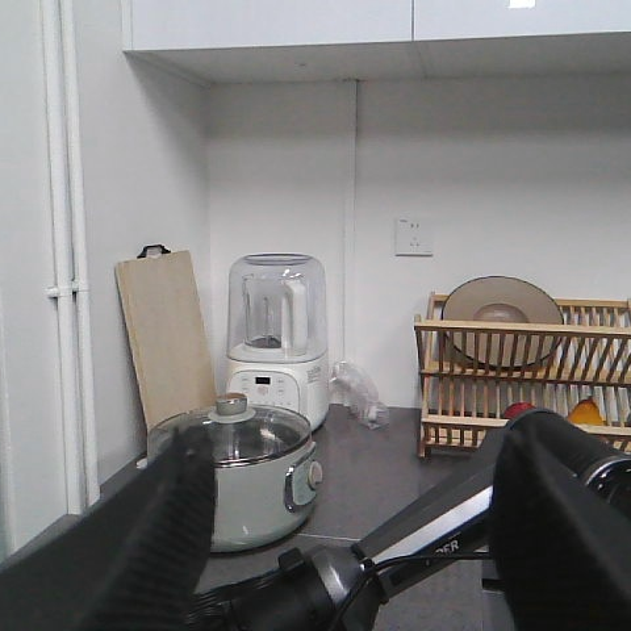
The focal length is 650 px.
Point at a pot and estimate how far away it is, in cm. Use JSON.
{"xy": [246, 475], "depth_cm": 86.5}
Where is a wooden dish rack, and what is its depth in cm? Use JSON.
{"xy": [548, 375], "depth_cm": 122.3}
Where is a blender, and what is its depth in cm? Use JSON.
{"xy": [276, 322], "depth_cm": 131.9}
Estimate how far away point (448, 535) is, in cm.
43.2
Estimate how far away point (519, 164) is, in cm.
137.5
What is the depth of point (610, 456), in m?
0.403
